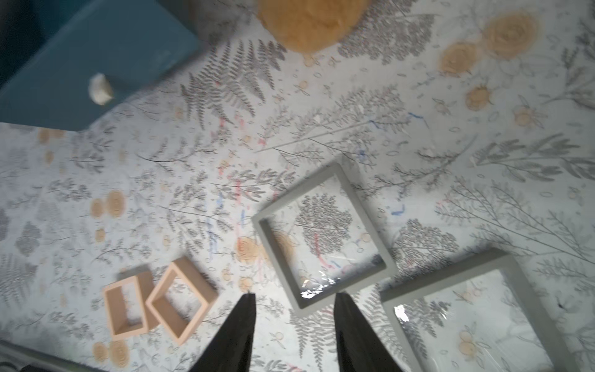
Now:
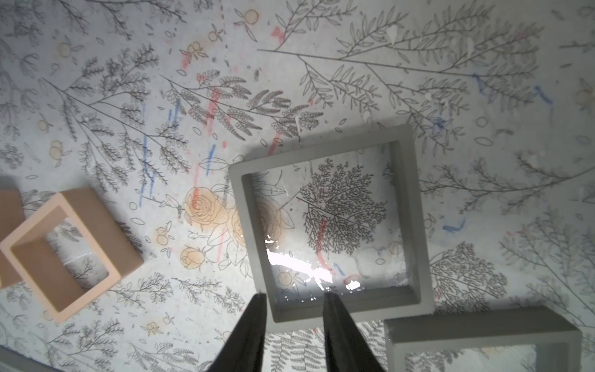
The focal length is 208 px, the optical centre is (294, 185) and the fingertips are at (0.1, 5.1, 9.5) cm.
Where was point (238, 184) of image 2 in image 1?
[258, 227]
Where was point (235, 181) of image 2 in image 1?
[256, 226]
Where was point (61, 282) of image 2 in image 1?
[176, 321]
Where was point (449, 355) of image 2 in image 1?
[440, 309]
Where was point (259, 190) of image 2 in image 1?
[273, 227]
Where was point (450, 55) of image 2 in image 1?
[352, 116]
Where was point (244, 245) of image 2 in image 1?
[272, 265]
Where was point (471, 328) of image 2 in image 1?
[436, 278]
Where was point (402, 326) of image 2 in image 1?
[391, 292]
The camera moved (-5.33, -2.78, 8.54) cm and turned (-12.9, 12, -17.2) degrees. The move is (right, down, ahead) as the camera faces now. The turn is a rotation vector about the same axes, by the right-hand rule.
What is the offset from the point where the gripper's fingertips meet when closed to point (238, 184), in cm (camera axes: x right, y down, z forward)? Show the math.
Same point in image 1: (258, 227)
Lens distortion: small
With the camera's turn undone = (258, 227) rotated by (12.9, -12, 17.2) degrees = (208, 161)
Shift in x = 208 - 238 = -30 px
Pixels from centre = 208 - 294 = -86 px
Depth = (focal length * move right - pixels from centre * move ahead) / shift = (208 * (-5.33) - (-86) * 8.54) / (-30) = (-1108.64 - (-734.44)) / (-30) = -374.2 / (-30) = 12.5 cm
Right of the camera = (x - centre x) * depth / focal length = (238 - 294) * 12.5 / 208 = -3.4 cm
Down from the camera = (y - centre y) * depth / focal length = (184 - 185) * 12.5 / 208 = -0.1 cm
From the fingertips = (right, down, depth) - fingertips = (-3.4, -0.1, 12.5) - (0.1, 5.1, 9.5) = (-3.5, -5.2, 3.0) cm
If I closed now, would that point be between the fingertips? no
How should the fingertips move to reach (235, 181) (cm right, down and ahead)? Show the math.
Same point in image 1: (256, 226)
Lens distortion: small
With the camera's turn undone = (256, 226) rotated by (12.9, -12, 17.2) degrees = (206, 160)
Shift in x = 206 - 235 = -29 px
Pixels from centre = 206 - 294 = -88 px
Depth = (focal length * move right - pixels from centre * move ahead) / shift = (208 * (-5.33) - (-88) * 8.54) / (-29) = (-1108.64 - (-751.52)) / (-29) = -357.12 / (-29) = 12.3 cm
Right of the camera = (x - centre x) * depth / focal length = (235 - 294) * 12.3 / 208 = -3.5 cm
Down from the camera = (y - centre y) * depth / focal length = (181 - 185) * 12.3 / 208 = -0.2 cm
From the fingertips = (right, down, depth) - fingertips = (-3.5, -0.2, 12.3) - (0.1, 5.1, 9.5) = (-3.6, -5.3, 2.8) cm
If I closed now, would that point be between the fingertips? no
